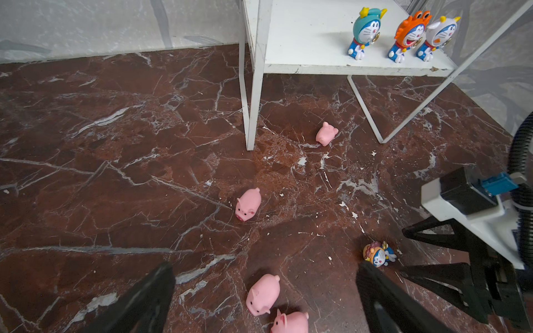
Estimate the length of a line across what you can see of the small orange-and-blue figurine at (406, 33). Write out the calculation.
Actual span ≈ 3.0 cm
Edge pixels: (397, 29), (419, 40)
Span in pixels = √((419 - 397)² + (40 - 29)²) = 25 px
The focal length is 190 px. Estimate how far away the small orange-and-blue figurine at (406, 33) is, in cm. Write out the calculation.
Distance = focal length · actual span / span in pixels = 190 · 3.0 / 25 = 22.8 cm
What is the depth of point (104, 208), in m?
0.274
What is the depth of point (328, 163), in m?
0.362
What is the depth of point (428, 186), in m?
0.206
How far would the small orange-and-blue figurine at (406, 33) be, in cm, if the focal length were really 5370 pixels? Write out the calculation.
Distance = focal length · actual span / span in pixels = 5370 · 3.0 / 25 = 644.4 cm
